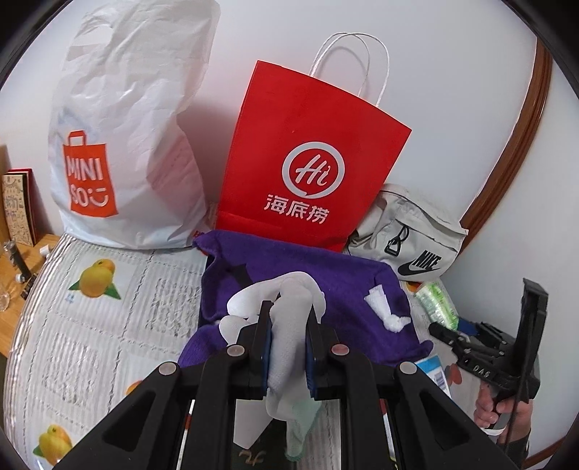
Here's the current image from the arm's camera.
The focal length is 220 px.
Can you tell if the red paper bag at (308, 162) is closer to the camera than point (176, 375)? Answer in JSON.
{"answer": false}
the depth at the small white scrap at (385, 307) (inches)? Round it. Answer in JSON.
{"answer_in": 14}
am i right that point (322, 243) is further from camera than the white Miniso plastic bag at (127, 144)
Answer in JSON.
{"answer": true}
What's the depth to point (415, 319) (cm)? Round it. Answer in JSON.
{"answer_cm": 39}
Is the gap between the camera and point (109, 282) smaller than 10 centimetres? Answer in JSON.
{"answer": false}
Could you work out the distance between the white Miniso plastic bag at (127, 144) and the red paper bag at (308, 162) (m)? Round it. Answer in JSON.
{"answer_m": 0.21}
